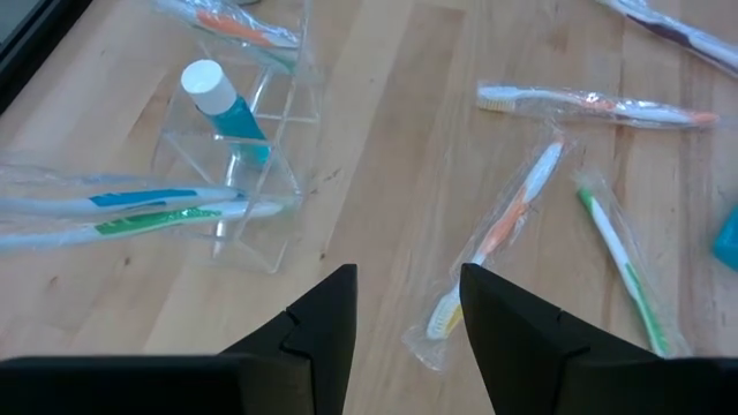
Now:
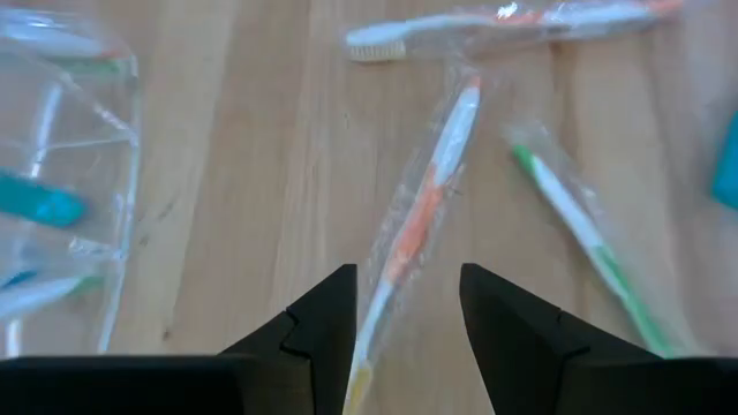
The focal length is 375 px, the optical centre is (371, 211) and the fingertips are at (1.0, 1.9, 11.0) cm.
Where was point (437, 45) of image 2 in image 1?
[538, 109]
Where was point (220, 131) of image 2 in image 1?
[377, 131]
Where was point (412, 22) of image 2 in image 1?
[524, 90]
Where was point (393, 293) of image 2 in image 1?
[484, 262]
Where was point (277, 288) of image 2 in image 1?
[403, 244]
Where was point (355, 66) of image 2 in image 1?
[478, 110]
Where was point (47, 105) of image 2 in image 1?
[260, 86]
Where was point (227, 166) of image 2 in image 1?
[379, 156]
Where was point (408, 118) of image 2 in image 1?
[510, 153]
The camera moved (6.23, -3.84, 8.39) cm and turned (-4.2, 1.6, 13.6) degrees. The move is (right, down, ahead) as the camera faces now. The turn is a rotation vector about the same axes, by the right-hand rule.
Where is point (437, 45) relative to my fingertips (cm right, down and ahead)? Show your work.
Match in image 1: (538, 109)
Lens distortion: small
Corrected for the turn = (538, 109) rotated by (4.2, -1.6, -13.6) degrees = (498, 44)
Shift in x = 498 − 437 = 61 px
Pixels from centre = 498 − 371 = 127 px
Depth = (focal length × move right − pixels from centre × move ahead) / shift = (375 × 6.23 − 127 × 8.39) / 61 = (2336.25 − 1065.53) / 61 = 1270.72 / 61 = 20.8 cm
Right of the camera = (x − centre x) × depth / focal length = (437 − 371) × 20.8 / 375 = 3.7 cm
Down from the camera = (y − centre y) × depth / focal length = (45 − 211) × 20.8 / 375 = -9.2 cm
From the fingertips = (right, down, depth) − fingertips = (3.7, -9.2, 20.8) − (1.0, 1.9, 11.0) = (2.7, -11.1, 9.8) cm
Between the fingers? no
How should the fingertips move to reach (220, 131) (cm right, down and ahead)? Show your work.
Match in image 1: (377, 131)
Lens distortion: small
Corrected for the turn = (377, 131) rotated by (4.2, -1.6, -13.6) degrees = (344, 104)
Shift in x = 344 − 220 = 124 px
Pixels from centre = 344 − 371 = -27 px
Depth = (focal length × move right − pixels from centre × move ahead) / shift = (375 × 6.23 − (-27) × 8.39) / 124 = (2336.25 − (-226.53)) / 124 = 2562.78 / 124 = 20.7 cm
Right of the camera = (x − centre x) × depth / focal length = (220 − 371) × 20.7 / 375 = -8.3 cm
Down from the camera = (y − centre y) × depth / focal length = (131 − 211) × 20.7 / 375 = -4.4 cm
From the fingertips = (right, down, depth) − fingertips = (-8.3, -4.4, 20.7) − (1.0, 1.9, 11.0) = (-9.3, -6.3, 9.7) cm
Between the fingers? no
